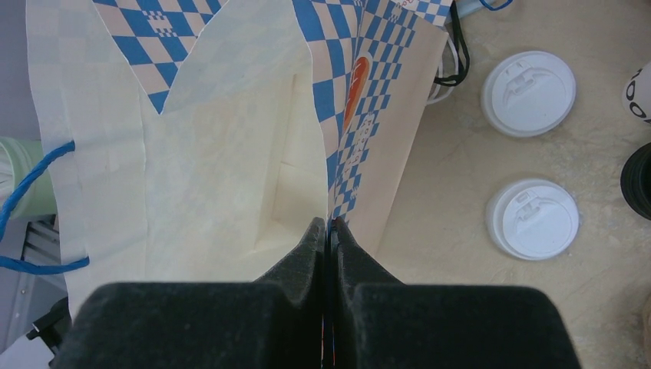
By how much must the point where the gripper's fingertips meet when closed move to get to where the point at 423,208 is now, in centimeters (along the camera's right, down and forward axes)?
(11.5, 0.8, 26.2)

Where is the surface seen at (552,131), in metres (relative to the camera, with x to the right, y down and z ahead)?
(0.246, -0.066, 0.368)

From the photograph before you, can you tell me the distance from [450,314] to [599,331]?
1.499 feet

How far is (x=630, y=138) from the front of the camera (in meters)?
0.348

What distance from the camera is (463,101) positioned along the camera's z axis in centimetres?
39.4

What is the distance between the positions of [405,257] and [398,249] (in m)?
0.013

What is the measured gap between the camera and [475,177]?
0.393m

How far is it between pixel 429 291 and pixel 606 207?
432mm

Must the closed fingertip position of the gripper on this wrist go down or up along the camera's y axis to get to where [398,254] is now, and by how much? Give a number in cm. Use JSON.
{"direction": "down", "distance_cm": 6.7}

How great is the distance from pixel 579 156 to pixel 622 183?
0.158 feet

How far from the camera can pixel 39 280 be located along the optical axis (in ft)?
1.983

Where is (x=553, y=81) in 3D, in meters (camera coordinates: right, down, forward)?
(0.229, -0.113, 0.342)

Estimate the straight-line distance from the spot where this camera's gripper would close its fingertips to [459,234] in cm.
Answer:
29.7

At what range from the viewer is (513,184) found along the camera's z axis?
365 millimetres

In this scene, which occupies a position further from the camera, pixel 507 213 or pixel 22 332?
pixel 22 332

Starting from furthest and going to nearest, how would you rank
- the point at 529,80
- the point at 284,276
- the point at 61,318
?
the point at 61,318 → the point at 529,80 → the point at 284,276

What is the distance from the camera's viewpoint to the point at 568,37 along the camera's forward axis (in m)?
0.361

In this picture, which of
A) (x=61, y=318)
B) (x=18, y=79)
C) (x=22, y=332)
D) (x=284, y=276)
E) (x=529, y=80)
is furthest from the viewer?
(x=22, y=332)

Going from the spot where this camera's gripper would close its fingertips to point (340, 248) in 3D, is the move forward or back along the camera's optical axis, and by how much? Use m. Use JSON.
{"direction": "back", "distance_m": 0.046}

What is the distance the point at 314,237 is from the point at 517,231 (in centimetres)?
32.3

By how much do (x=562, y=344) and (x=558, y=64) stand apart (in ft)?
1.310

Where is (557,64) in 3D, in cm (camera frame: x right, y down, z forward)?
(23.2, -12.8, 33.8)

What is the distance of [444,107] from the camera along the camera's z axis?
15.76 inches

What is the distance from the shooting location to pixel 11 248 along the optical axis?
0.595 m

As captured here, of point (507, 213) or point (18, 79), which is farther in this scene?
point (18, 79)

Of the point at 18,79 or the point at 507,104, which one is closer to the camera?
the point at 507,104

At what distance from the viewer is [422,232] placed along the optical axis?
41.3 cm
